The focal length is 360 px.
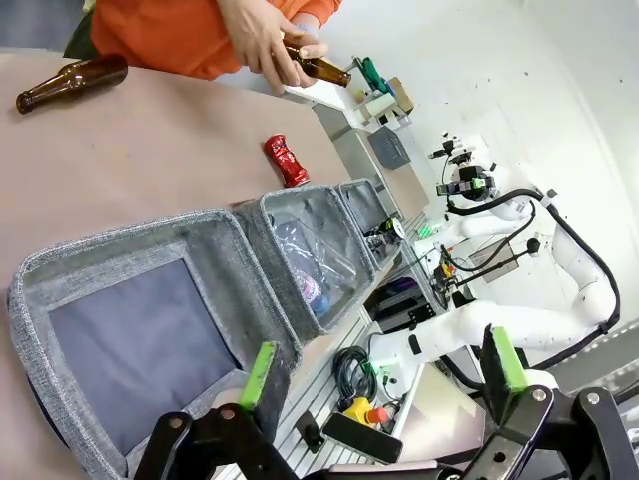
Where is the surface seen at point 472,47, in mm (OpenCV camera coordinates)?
(1388, -1792, 2739)

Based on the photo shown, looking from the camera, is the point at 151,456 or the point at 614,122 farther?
the point at 614,122

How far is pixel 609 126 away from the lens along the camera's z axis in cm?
237.3

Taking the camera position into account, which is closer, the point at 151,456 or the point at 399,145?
the point at 151,456

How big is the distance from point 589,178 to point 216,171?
3.367 m

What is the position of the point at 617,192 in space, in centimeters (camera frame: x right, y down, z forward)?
(276.7, -49.1, 252.0)

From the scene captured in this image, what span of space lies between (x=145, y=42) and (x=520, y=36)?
329.6 cm

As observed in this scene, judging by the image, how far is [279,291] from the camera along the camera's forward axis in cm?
49.8

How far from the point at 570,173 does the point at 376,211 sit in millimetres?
2754

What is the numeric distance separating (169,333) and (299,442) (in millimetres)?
428

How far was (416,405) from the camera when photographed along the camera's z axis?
1.029 meters

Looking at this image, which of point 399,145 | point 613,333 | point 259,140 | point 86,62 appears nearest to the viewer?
point 86,62

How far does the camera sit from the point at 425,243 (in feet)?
6.716

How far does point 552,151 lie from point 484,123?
0.690 meters

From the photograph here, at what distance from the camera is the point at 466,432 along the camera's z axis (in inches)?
44.38

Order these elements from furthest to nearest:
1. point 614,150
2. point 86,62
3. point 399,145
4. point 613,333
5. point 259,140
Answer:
point 613,333 > point 614,150 > point 399,145 > point 259,140 > point 86,62

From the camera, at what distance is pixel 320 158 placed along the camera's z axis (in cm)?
104.0

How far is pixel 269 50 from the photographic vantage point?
510 millimetres

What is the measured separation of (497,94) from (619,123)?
1226 mm

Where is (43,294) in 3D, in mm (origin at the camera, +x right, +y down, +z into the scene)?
(-260, 46, 268)

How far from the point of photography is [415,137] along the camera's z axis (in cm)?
323.0

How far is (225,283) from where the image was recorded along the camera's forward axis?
1.509ft
